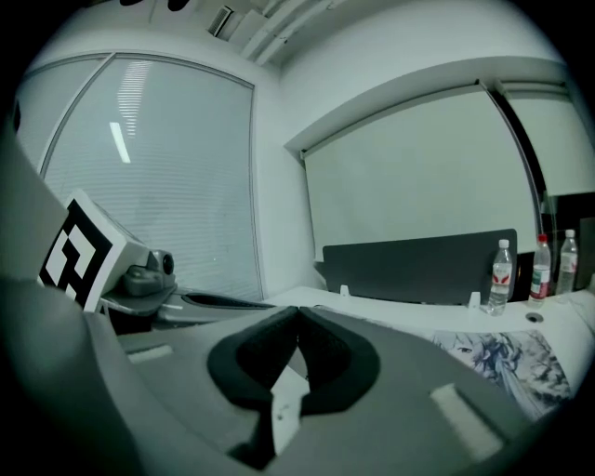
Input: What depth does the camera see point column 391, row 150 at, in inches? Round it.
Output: Looks like 23 inches.
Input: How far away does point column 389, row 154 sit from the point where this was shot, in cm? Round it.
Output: Maybe 60 centimeters.
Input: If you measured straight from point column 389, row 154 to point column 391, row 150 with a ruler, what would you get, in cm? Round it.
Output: Around 3 centimeters, point to point.
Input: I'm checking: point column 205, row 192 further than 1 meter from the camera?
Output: no
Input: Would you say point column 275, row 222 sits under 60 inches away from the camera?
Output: yes
